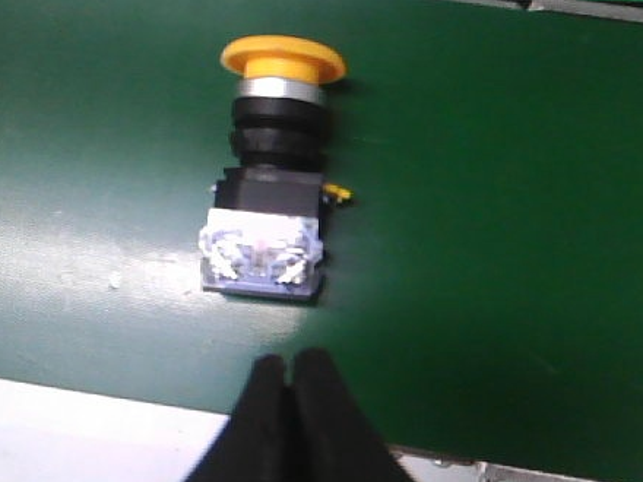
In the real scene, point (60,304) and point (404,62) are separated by 13.8 centimeters, point to point.
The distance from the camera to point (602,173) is 23.7 centimeters.
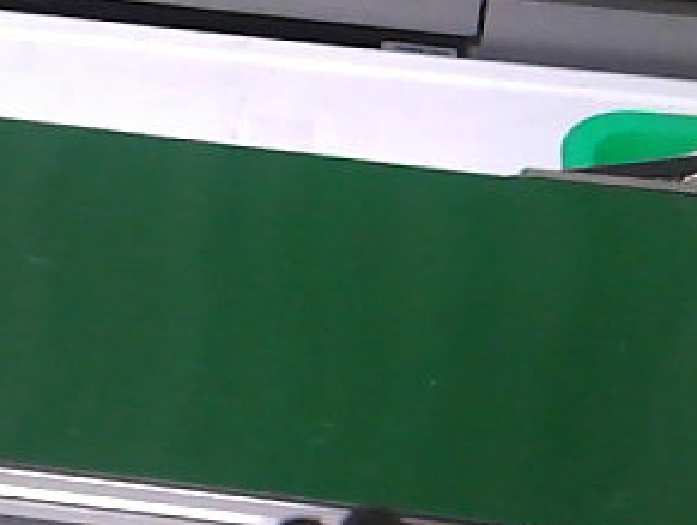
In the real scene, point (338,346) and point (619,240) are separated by 10.7 centimeters, point to point.
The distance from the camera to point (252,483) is 30.8 centimeters.
